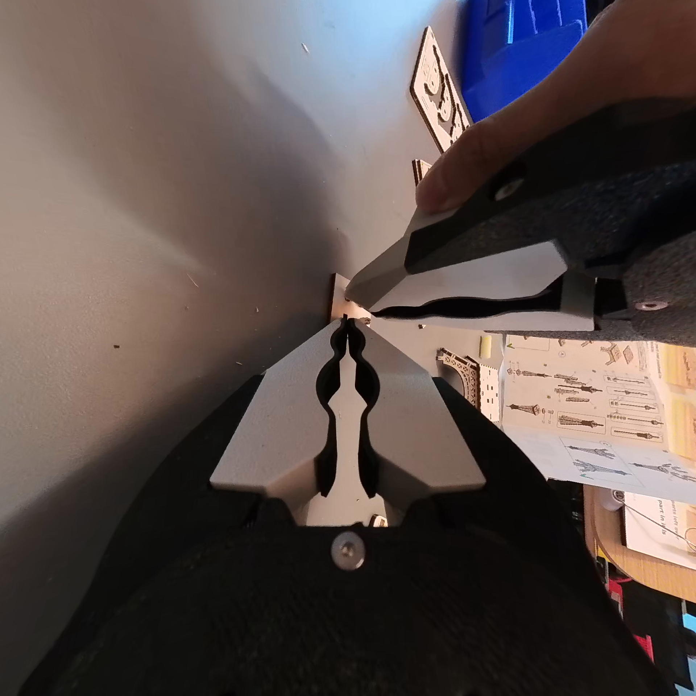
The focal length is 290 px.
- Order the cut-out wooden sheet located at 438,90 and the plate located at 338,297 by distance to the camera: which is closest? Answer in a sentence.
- Depth-wise, of the cut-out wooden sheet located at 438,90 and the plate located at 338,297, the nearer is the plate.
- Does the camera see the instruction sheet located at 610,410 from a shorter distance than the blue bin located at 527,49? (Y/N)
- N.
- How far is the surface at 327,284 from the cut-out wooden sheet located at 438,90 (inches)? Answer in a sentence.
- As the crow flies, the surface at 327,284 to the cut-out wooden sheet located at 438,90 is 10.1 in.
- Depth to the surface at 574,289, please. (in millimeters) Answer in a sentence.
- The surface at 574,289 appears at a camera distance of 93 mm.
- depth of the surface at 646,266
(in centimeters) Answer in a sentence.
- The camera sees the surface at 646,266 at a depth of 6.0 cm.
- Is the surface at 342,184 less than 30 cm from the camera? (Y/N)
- Y.
